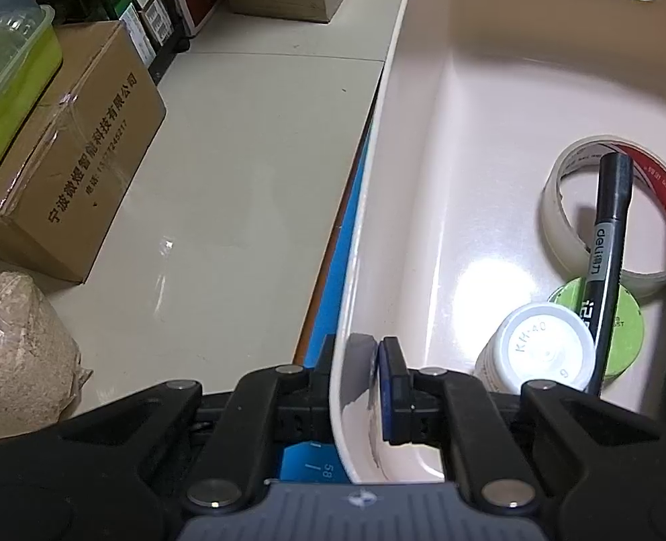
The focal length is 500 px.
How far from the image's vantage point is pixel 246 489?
0.209 ft

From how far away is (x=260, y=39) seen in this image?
0.988 meters

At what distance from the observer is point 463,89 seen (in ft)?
0.924

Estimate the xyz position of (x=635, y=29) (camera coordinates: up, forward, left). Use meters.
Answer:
(0.148, 0.244, -0.189)

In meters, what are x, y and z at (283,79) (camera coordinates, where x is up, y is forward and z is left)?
(0.371, 0.927, 0.100)

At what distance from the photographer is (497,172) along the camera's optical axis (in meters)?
0.255

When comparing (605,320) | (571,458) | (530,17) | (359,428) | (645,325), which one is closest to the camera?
(571,458)

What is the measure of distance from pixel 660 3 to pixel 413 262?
8.78 inches

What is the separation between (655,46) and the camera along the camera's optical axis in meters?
0.246

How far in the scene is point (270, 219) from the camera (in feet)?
2.604

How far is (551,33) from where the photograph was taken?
0.880 ft

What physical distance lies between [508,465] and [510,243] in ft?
0.608

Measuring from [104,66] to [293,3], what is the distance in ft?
1.503

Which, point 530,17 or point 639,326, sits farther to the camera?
point 530,17

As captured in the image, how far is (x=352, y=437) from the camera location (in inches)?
4.05

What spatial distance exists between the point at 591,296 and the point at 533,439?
130 millimetres

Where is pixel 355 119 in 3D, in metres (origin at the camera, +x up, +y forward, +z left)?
(0.268, 0.863, -0.039)

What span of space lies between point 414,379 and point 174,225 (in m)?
0.766

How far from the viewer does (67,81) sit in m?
0.672

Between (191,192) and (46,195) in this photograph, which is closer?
(46,195)

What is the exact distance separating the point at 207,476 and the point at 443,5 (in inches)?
9.87

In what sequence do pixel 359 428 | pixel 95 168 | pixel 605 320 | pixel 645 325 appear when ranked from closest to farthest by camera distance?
pixel 359 428 < pixel 605 320 < pixel 645 325 < pixel 95 168

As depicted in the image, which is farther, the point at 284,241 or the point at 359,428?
the point at 284,241
